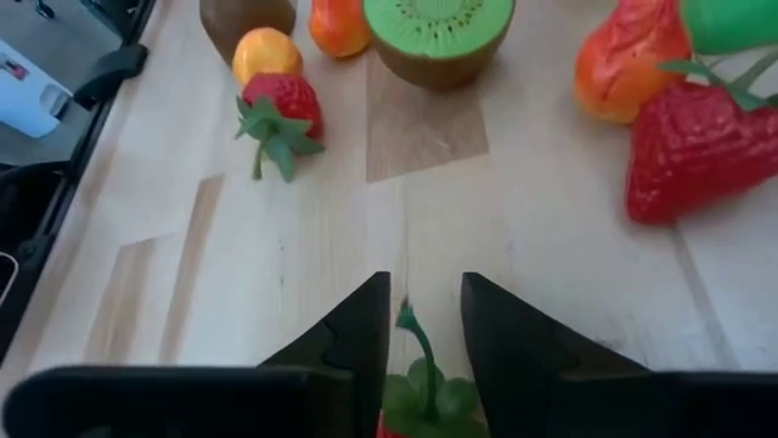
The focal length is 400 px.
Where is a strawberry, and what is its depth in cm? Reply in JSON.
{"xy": [282, 111], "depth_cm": 14.9}
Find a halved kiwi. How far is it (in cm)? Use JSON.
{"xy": [438, 35], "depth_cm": 12.8}
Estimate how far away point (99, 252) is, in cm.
19.2
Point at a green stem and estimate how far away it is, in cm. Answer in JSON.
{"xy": [416, 392], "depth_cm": 10.1}
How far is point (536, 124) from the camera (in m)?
0.132
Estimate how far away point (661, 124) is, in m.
0.092
